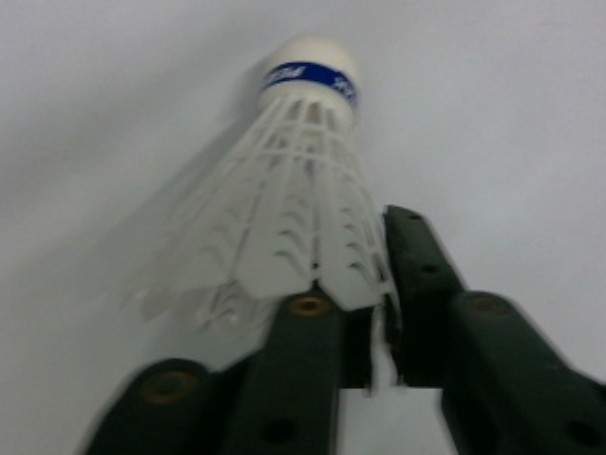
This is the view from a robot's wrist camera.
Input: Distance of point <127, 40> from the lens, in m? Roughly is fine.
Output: Approx. 0.12 m.
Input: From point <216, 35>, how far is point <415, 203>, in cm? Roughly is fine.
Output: Approx. 8 cm.
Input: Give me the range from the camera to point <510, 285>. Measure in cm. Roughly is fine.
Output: Approx. 12 cm.
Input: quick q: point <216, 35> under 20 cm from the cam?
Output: Yes.
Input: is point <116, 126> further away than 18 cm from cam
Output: No.
